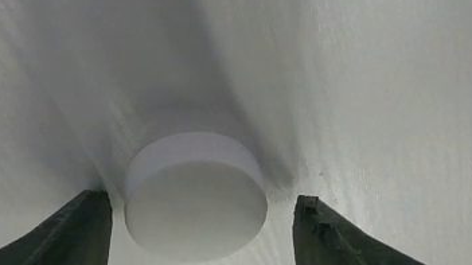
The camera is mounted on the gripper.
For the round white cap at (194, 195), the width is 3.6 cm.
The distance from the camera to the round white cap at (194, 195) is 13.4 cm.
